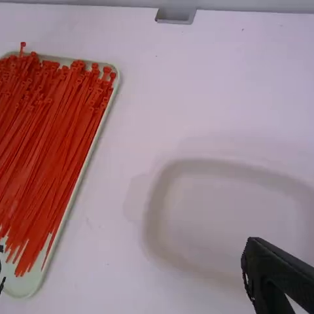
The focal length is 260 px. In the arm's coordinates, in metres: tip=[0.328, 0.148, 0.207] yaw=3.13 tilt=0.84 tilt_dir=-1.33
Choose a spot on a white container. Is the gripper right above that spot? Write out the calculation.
White container: pixel (231, 217)
Going straight down, the gripper lands at: (177, 252)
Gap right in the image: about 0.068 m
Gap up in the image: about 0.040 m
Image right, in the arm's axes = (cos(yaw), sin(yaw)) = (cos(3.13), sin(3.13)) = (-1.000, 0.012)
Image up, in the arm's axes = (-sin(yaw), cos(yaw)) = (-0.012, -1.000)
Move = gap right * image right + gap up * image up = 0.068 * (-1.000, 0.012) + 0.040 * (-0.012, -1.000) = (-0.068, -0.039) m
Goal = tip + move = (0.328, 0.148) + (-0.068, -0.039) = (0.260, 0.109) m
Distance to move = sqrt((-0.068)^2 + (-0.039)^2) = 0.078 m
Lined up (within 0.02 m)? 0.078 >= 0.02, so no
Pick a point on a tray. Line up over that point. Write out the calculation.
Tray: pixel (32, 287)
Going straight down, the gripper lands at: (177, 252)
Gap right in the image: about -0.199 m
Gap up in the image: about -0.043 m
Image right, in the arm's axes = (cos(yaw), sin(yaw)) = (cos(3.13), sin(3.13)) = (-1.000, 0.012)
Image up, in the arm's axes = (-sin(yaw), cos(yaw)) = (-0.012, -1.000)
Move = gap right * image right + gap up * image up = -0.199 * (-1.000, 0.012) + (-0.043) * (-0.012, -1.000) = (0.200, 0.041) m
Goal = tip + move = (0.328, 0.148) + (0.200, 0.041) = (0.528, 0.189) m
Distance to move = sqrt(0.200^2 + 0.041^2) = 0.204 m
Lined up to begin with (within 0.02 m)? 0.204 >= 0.02, so no
